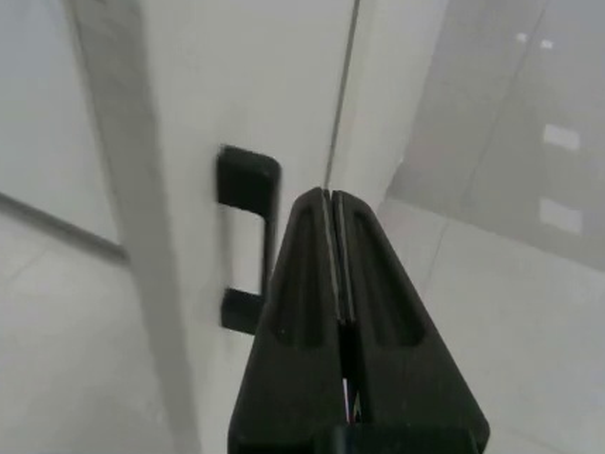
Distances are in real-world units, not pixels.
As the crow flies, the spot at pixel column 473, row 181 to the spot at pixel column 16, row 396 is 97.4 cm.
Between the spot at pixel column 16, row 396 and the spot at pixel column 585, row 364, the one that comes first in depth is the spot at pixel column 16, row 396.
The estimated depth of the spot at pixel column 81, row 451 from the camera is 70.2 cm.
